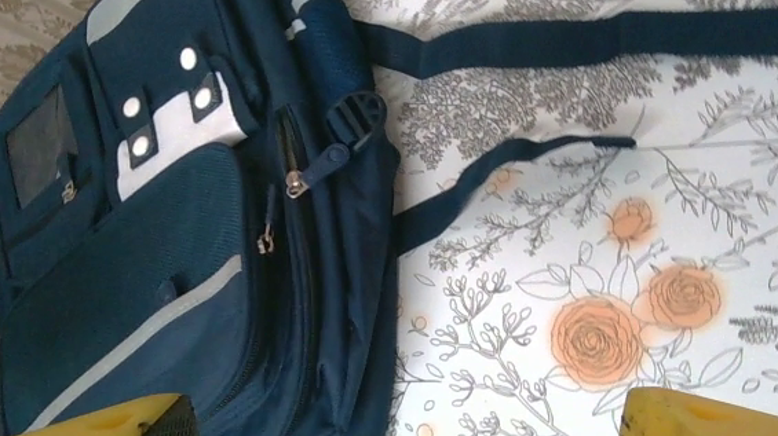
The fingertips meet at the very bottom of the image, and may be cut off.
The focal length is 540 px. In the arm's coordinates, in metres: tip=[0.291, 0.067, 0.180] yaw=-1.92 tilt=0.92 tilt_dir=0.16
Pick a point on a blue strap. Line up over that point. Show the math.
Blue strap: pixel (422, 222)
Spot straight below the gripper: (621, 398)
Gap right in the image ≈ -0.091 m
Gap up in the image ≈ 0.095 m
Image right, in the arm's axes = (cos(yaw), sin(yaw)) = (cos(-1.92), sin(-1.92)) = (-0.342, -0.940)
Image up, in the arm's axes = (-sin(yaw), cos(yaw)) = (0.940, -0.342)
Move = gap right × image right + gap up × image up = -0.091 × (-0.342, -0.940) + 0.095 × (0.940, -0.342) = (0.120, 0.053) m
Goal = tip + move = (0.291, 0.067) + (0.120, 0.053) = (0.411, 0.120) m
Distance to move = √(0.120² + 0.053²) = 0.131 m
Lined up to begin with (within 0.02 m)? 0.131 ≥ 0.02, so no
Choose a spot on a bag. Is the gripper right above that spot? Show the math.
Bag: pixel (201, 240)
Spot straight below the gripper: (621, 398)
Gap right in the image ≈ -0.189 m
Gap up in the image ≈ 0.086 m
Image right, in the arm's axes = (cos(yaw), sin(yaw)) = (cos(-1.92), sin(-1.92)) = (-0.342, -0.940)
Image up, in the arm's axes = (-sin(yaw), cos(yaw)) = (0.940, -0.342)
Move = gap right × image right + gap up × image up = -0.189 × (-0.342, -0.940) + 0.086 × (0.940, -0.342) = (0.145, 0.148) m
Goal = tip + move = (0.291, 0.067) + (0.145, 0.148) = (0.436, 0.215) m
Distance to move = √(0.145² + 0.148²) = 0.207 m
Lined up (within 0.02 m)? 0.207 ≥ 0.02, so no
